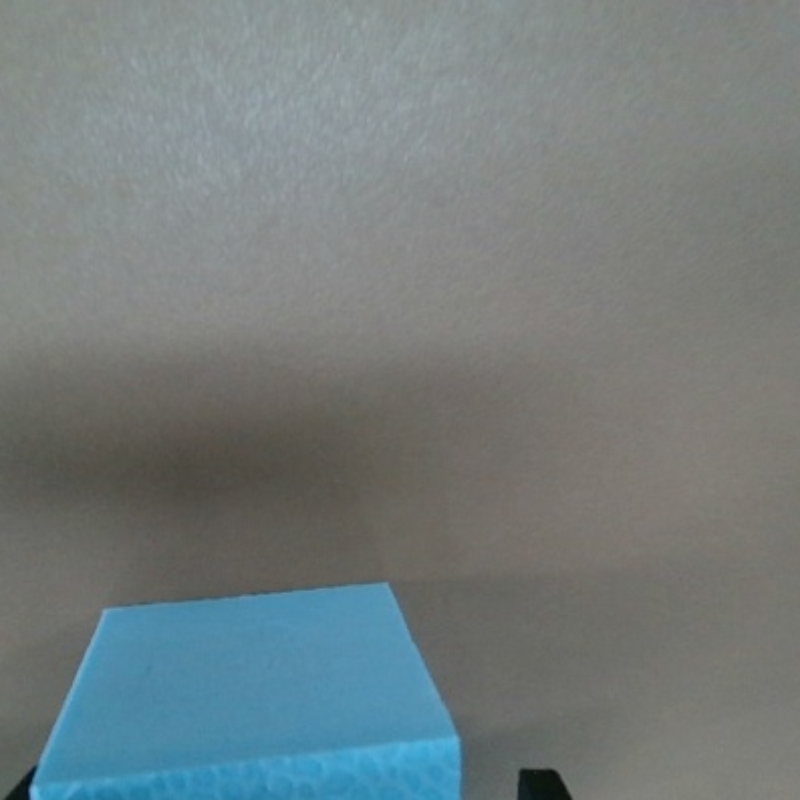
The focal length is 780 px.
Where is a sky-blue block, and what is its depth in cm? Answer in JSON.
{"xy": [248, 780], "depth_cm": 10.8}
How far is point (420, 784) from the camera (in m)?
0.111
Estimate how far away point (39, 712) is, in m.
0.164
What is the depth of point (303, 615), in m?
0.154
